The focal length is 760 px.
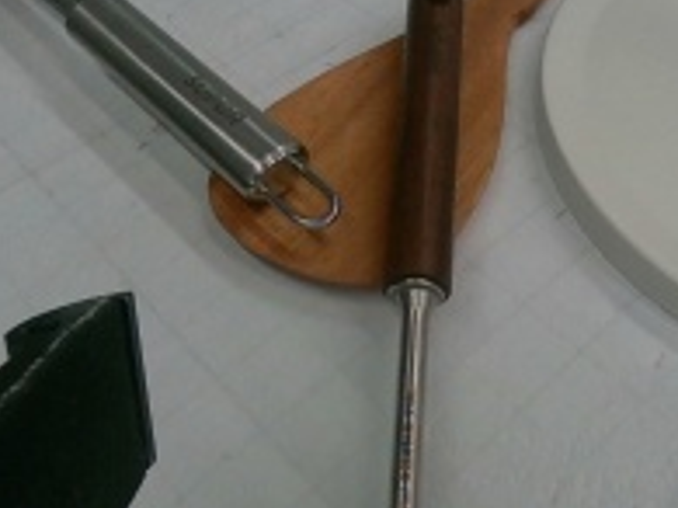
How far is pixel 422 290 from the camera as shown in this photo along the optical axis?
6.91 inches

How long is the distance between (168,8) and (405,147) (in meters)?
0.133

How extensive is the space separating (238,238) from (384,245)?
40 mm

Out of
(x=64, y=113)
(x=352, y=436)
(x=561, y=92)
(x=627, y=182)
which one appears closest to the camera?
(x=352, y=436)

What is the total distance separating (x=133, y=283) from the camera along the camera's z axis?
0.694ft

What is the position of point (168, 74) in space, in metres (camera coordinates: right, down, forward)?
(-0.048, -0.051, 0.226)

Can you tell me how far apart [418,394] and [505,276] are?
0.051 m

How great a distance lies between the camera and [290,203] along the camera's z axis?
21.3 cm

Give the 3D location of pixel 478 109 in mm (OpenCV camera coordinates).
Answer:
(43, -44, 229)

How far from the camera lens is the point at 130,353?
0.297ft

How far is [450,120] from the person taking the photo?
20.4 centimetres

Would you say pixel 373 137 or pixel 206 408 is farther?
pixel 373 137

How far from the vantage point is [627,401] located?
0.565 feet

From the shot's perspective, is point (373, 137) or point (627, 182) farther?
point (373, 137)

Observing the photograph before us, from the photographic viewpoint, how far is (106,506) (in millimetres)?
84

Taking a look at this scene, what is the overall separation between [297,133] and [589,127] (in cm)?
8.6

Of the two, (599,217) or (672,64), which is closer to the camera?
(599,217)

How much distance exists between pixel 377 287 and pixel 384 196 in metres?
0.030

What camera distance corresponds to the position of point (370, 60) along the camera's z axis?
0.247 m

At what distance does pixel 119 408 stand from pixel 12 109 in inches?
7.97

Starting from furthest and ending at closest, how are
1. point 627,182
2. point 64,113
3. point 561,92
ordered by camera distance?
point 64,113 → point 561,92 → point 627,182

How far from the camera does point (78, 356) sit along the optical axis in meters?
0.080

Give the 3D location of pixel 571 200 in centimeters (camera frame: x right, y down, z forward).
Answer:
(6.5, -1.5, 20.7)
